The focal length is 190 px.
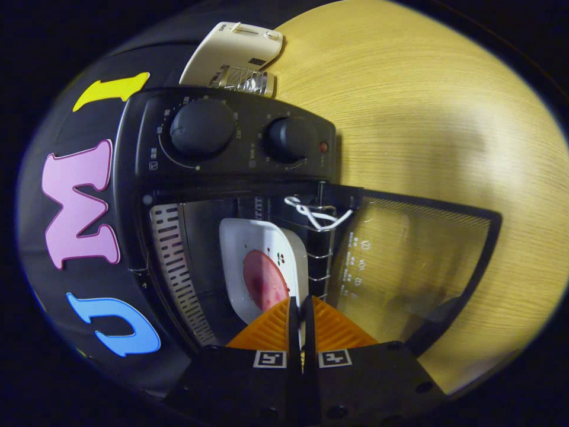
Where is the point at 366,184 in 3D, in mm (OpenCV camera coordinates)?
(72, -30, 157)

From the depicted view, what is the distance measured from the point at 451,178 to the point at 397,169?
5.0cm

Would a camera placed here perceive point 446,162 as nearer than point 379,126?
Yes

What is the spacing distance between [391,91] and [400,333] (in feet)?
0.918

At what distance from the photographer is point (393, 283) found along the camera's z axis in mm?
142

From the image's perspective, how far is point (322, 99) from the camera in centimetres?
18.5

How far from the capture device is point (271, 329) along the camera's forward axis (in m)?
0.093

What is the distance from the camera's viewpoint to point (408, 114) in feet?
0.387

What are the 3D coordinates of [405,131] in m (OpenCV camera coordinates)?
(0.101, -0.082, 0.125)

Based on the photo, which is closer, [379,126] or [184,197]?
[184,197]

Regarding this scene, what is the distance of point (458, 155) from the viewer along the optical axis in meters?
0.093

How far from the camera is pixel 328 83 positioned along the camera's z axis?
176 mm

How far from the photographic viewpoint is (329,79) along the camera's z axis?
6.87 inches

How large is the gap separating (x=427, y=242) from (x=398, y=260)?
3.2 centimetres

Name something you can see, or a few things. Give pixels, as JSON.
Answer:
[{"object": "reddish food", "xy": [263, 280]}, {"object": "cream appliance", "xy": [235, 56]}, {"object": "toaster oven", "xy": [238, 142]}, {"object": "glass door", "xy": [416, 260]}, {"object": "wooden table", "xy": [451, 119]}, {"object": "white string", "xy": [316, 214]}]

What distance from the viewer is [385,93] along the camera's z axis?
12.8 centimetres

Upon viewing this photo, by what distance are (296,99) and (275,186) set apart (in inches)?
6.80

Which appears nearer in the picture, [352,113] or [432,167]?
[432,167]
